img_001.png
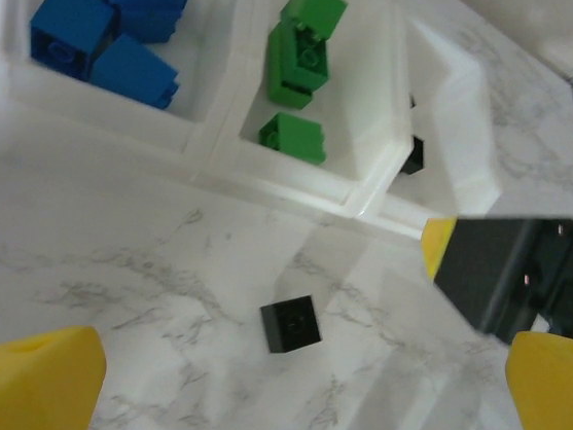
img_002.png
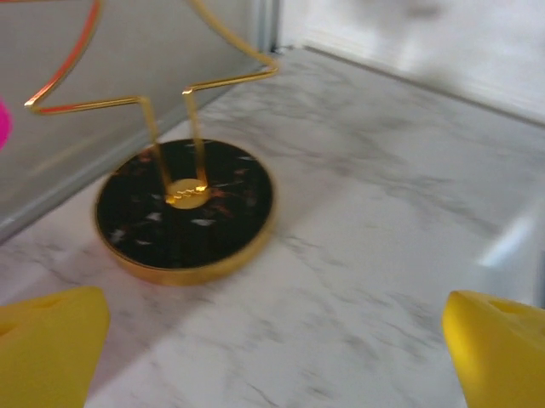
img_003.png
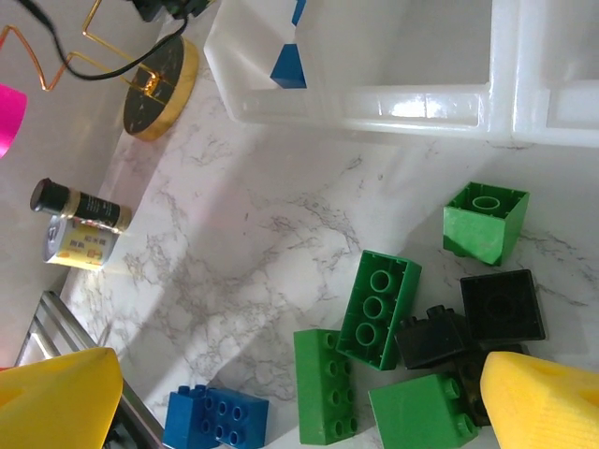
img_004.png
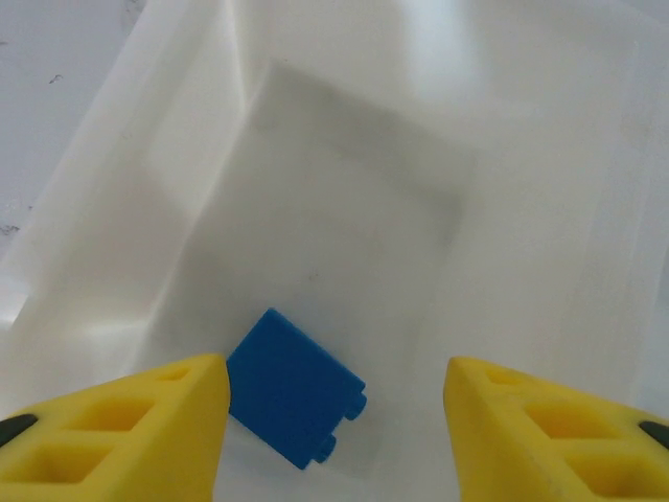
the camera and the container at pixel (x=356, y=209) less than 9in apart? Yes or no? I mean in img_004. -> Yes
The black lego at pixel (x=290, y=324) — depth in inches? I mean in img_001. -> 10.4in
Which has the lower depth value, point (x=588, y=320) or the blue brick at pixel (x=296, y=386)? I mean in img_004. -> The blue brick at pixel (x=296, y=386)
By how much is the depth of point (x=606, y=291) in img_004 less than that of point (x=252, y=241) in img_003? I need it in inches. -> 5.7in
